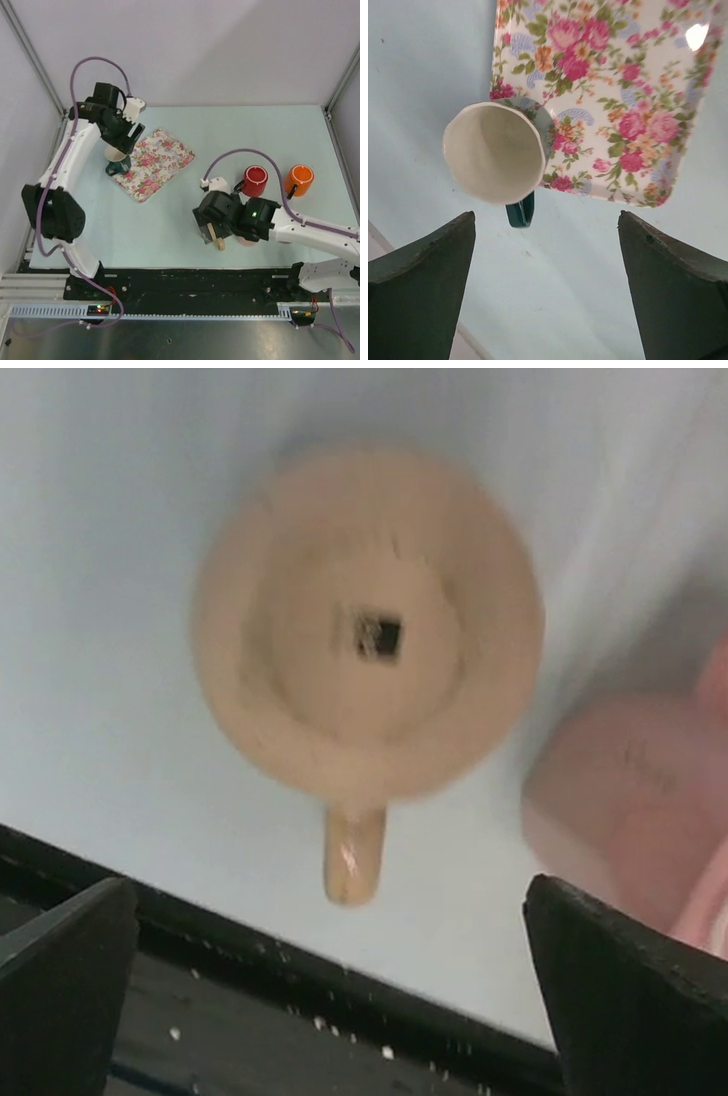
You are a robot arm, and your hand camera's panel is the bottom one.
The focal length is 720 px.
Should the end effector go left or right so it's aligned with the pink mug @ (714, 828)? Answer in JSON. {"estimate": "right"}
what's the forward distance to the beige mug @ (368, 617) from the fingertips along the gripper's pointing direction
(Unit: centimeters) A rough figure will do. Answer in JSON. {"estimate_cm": 6}
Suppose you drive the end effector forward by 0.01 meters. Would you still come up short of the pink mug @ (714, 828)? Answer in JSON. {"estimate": true}
